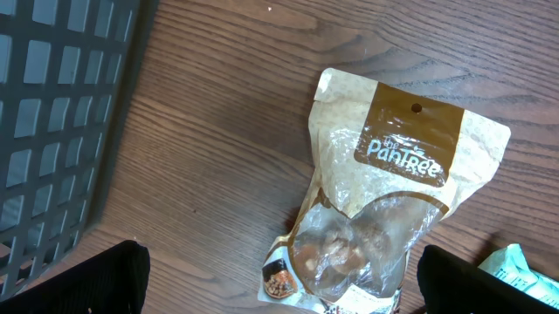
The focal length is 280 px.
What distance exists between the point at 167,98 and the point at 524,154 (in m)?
0.33

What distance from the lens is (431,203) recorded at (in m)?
0.21

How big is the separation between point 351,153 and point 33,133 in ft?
0.72

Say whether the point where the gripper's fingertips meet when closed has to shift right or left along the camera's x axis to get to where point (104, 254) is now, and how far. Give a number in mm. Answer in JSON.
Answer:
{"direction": "left", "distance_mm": 49}

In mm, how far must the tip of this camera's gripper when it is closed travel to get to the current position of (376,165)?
150

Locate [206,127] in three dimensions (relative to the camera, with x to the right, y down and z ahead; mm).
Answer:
(-74, -30, 284)

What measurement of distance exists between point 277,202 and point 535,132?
0.748ft

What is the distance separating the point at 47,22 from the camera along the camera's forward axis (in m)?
0.16

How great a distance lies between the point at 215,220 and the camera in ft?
0.99

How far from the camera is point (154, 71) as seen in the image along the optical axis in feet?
0.93

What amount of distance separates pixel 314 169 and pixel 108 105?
0.19m

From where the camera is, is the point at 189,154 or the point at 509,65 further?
the point at 189,154

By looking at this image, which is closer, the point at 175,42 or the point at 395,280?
the point at 395,280

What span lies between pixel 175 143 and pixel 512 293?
0.939 ft

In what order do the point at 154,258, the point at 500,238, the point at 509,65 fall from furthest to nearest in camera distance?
the point at 154,258 → the point at 500,238 → the point at 509,65

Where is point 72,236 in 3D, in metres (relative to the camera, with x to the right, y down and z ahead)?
(-0.208, 0.078, 0.279)

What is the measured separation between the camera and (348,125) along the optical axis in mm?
220

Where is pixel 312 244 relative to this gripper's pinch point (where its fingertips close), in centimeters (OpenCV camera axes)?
(2.9, 4.4, 15.9)

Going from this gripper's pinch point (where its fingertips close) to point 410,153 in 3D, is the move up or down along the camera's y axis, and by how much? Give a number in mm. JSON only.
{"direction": "up", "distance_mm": 37}

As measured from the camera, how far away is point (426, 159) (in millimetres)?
209

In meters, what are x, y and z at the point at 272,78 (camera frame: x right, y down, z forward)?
(-0.008, -0.074, 0.261)

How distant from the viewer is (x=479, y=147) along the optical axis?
0.698 feet

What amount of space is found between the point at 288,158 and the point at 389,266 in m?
0.13

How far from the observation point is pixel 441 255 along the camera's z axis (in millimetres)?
84

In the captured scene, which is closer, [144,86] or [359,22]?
[359,22]

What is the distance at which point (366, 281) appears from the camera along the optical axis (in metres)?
0.23

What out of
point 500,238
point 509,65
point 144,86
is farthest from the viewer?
point 144,86
